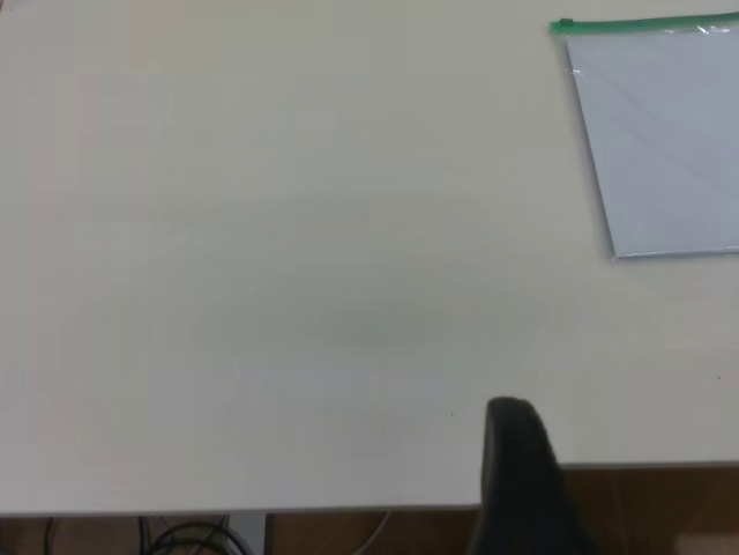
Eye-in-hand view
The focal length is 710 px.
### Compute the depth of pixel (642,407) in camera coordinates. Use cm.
Looks like 47.2 cm.

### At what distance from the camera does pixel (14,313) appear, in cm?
50.2 cm from the camera.

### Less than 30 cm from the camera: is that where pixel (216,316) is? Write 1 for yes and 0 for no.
0

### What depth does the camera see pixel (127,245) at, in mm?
That's 526 mm.

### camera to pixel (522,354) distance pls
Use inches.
Pixel (522,354) sits about 19.2 in away.

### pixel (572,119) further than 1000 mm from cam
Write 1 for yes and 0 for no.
0

